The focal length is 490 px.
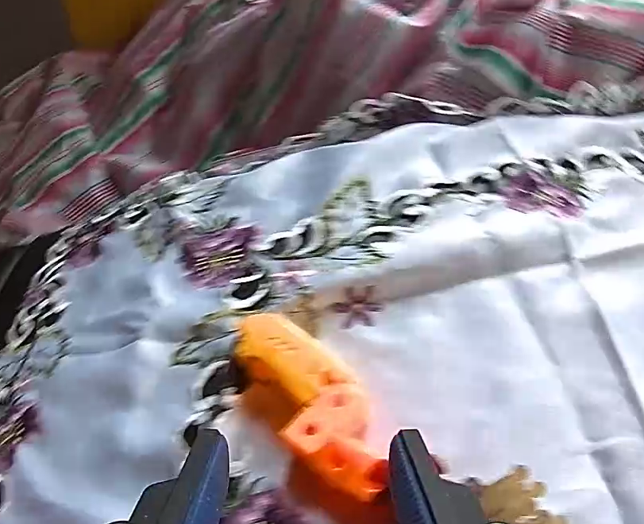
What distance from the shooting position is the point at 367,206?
0.350 meters

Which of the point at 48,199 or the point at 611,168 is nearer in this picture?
the point at 611,168

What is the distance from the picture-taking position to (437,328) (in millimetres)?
267

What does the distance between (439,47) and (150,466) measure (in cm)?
43.5

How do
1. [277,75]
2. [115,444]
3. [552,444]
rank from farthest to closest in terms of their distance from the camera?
[277,75] → [115,444] → [552,444]

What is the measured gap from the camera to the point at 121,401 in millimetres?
272

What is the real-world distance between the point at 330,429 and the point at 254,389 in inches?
2.48

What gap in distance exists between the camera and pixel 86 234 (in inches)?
16.15

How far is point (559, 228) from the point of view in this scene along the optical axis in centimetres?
29.4

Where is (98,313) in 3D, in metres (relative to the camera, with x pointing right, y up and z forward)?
(-0.165, -0.036, 0.334)

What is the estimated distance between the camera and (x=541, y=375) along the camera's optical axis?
230mm

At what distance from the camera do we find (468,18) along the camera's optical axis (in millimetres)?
413

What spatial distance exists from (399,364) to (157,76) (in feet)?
1.796

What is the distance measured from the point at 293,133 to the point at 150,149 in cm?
21.4

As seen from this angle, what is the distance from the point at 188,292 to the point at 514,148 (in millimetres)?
270

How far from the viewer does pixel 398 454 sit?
105 millimetres

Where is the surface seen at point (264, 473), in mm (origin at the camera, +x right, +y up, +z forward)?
(-28, -105, 226)

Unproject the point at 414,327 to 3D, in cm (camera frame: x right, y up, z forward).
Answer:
(5.2, -3.7, 27.1)

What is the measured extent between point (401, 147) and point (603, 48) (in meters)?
0.239

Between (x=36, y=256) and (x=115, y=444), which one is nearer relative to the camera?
(x=115, y=444)

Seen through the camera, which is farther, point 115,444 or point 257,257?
point 257,257

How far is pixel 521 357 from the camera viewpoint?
0.241 metres

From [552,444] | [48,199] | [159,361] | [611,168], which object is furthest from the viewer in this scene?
[48,199]
